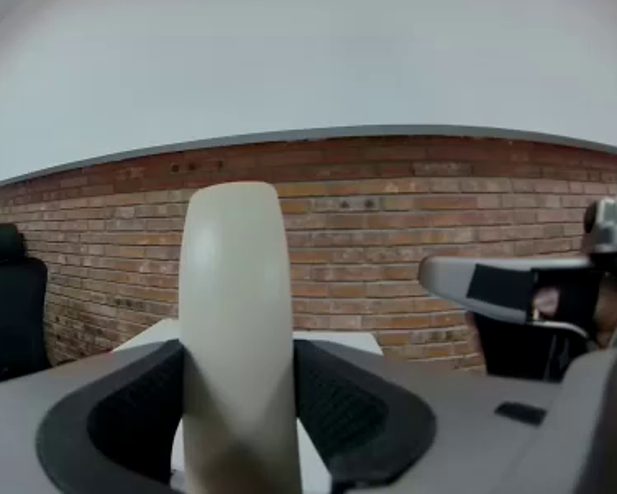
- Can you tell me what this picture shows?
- A tall, pale, rounded object stands upright between two dark gripper fingers, with a brick wall behind it and a grey and black device off to the right.
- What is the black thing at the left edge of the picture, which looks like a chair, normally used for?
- A chair is normally used for sitting on.
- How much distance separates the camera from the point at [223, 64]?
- 68 cm
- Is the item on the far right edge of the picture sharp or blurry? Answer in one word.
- Blurry
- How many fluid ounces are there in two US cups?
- Two US cups hold 16 US fluid ounces.
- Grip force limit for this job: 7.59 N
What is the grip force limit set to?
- 7.59 N
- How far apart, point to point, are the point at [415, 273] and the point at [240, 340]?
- 91 cm
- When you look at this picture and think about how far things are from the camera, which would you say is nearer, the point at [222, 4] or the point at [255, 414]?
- the point at [255, 414]
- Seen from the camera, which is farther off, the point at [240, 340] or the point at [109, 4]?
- the point at [109, 4]
